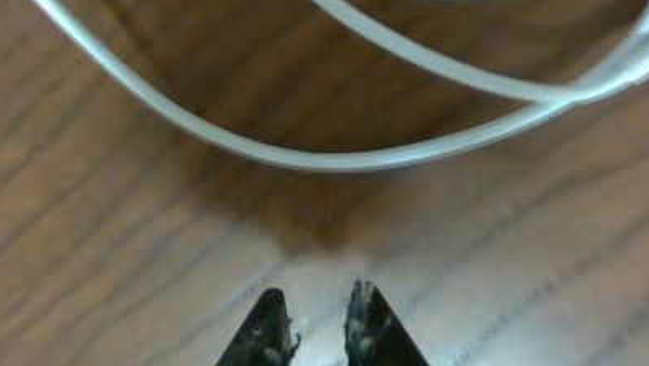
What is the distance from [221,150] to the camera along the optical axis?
0.359ft

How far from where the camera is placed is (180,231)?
0.12 metres

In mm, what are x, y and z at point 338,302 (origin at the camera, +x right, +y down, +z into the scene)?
(3, 25, 116)

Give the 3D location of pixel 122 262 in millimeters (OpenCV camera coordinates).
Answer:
(-45, 18, 118)

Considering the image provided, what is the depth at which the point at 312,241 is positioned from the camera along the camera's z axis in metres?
0.11

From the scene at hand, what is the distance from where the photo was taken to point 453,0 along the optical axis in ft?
0.32

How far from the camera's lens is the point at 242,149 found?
0.351 feet

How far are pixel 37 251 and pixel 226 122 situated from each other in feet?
0.18

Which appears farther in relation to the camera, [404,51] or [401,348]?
[404,51]

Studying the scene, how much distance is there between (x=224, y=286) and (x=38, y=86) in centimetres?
5.8

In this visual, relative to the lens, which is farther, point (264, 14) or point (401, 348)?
point (264, 14)

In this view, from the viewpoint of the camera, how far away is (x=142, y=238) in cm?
11.6

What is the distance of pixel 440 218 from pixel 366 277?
0.065ft

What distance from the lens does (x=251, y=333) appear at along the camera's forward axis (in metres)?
0.08

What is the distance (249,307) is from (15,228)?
5.5 cm

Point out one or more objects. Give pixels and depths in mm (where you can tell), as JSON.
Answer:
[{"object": "white cable", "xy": [330, 160]}, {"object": "tabletop", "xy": [33, 267], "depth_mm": 120}]

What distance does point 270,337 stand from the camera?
85mm
